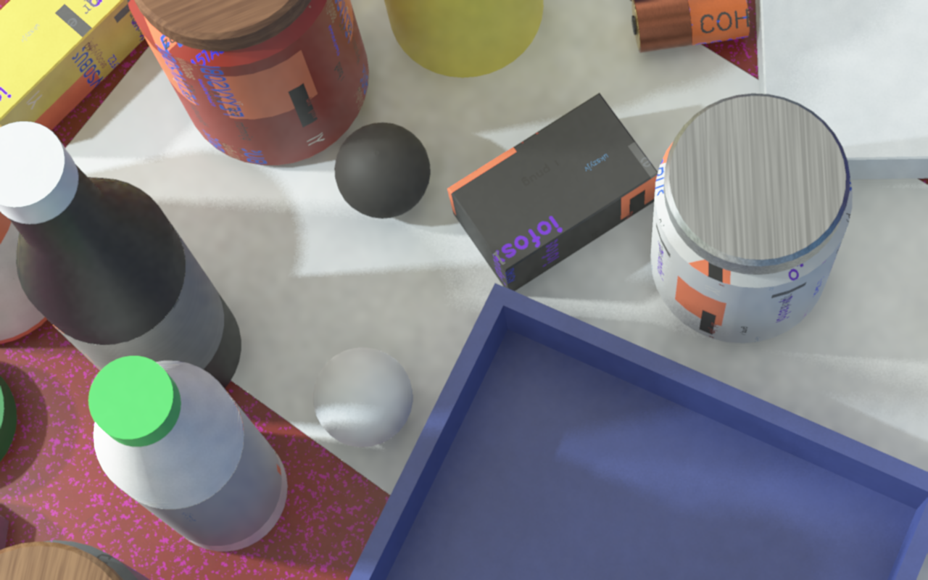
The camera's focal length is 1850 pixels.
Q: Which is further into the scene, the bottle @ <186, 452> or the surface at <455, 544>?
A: the surface at <455, 544>
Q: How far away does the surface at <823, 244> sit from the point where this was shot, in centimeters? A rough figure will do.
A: 72 cm
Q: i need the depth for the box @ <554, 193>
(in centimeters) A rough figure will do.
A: 80 cm
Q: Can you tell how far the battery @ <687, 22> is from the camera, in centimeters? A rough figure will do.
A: 83 cm
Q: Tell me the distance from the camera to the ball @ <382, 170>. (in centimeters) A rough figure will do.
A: 80 cm
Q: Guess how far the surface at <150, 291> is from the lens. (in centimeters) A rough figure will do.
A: 69 cm
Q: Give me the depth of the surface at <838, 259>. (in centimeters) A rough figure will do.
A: 82 cm
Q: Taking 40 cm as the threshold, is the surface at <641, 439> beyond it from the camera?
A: yes
